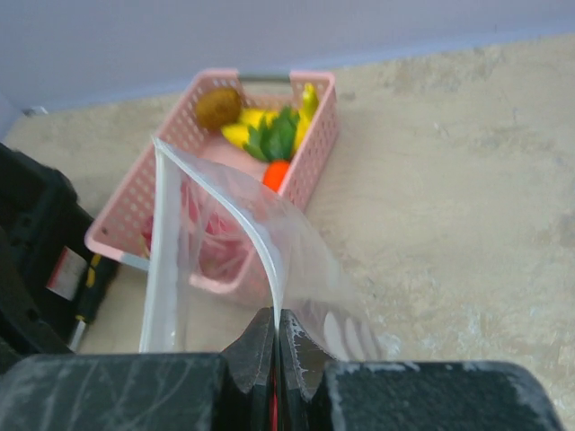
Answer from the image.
Q: Compared with point (149, 126), is point (455, 353) closer to the camera?
A: yes
Q: Point (229, 271) — depth? Use a full sentence.
A: The camera sees point (229, 271) at a depth of 413 millimeters.
Q: Determine whether point (266, 381) or point (69, 42) is closer to the camera. Use a full sentence.
A: In this photo, of point (266, 381) and point (69, 42), the one closer to the camera is point (266, 381).
Q: Distance, point (66, 122) to point (149, 126)? Use a full sentence.
A: Measured point to point, point (66, 122) and point (149, 126) are 214 millimeters apart.
Q: How far off is point (66, 122) from whoever took this picture? Use a full sentence.
A: The z-distance from the camera to point (66, 122) is 747 millimeters.
Q: Give me the range from the camera to point (95, 53). Use a full sentence.
A: Point (95, 53) lies at roughly 682 millimeters from the camera.
